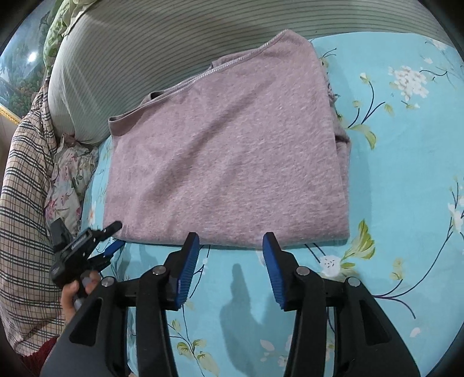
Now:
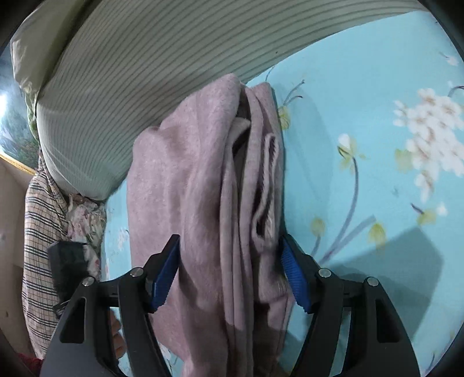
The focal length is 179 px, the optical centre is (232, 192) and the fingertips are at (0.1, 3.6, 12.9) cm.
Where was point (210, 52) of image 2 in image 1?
[277, 15]
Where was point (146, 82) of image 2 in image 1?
[215, 18]
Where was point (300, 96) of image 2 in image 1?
[334, 54]
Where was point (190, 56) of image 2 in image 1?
[260, 12]
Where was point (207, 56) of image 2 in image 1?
[273, 18]
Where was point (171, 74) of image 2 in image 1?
[241, 20]
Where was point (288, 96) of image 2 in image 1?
[326, 53]
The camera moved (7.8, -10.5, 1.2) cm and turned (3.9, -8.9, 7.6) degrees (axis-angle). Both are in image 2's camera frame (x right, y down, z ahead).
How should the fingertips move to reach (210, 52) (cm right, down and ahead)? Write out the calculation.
In image 1: (277, 15)
Lens distortion: too large to triangulate
Estimated depth ≈ 17.2 cm
Right of the camera ≈ -2.7 cm
Down from the camera ≈ -17.6 cm
Offset = (right, down, depth) - fingertips = (-2.7, -17.6, 17.2) - (0.1, 3.6, 12.9) = (-2.8, -21.2, 4.3) cm
Would the fingertips close on that exact spot? no
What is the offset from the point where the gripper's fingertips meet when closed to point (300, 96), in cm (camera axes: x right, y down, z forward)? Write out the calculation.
In image 1: (334, 54)
Lens distortion: too large to triangulate
Estimated depth ≈ 12.7 cm
Right of the camera ≈ 5.7 cm
Down from the camera ≈ -8.0 cm
Offset = (right, down, depth) - fingertips = (5.7, -8.0, 12.7) - (0.1, 3.6, 12.9) = (5.6, -11.6, -0.2) cm
Would the fingertips close on that exact spot? no
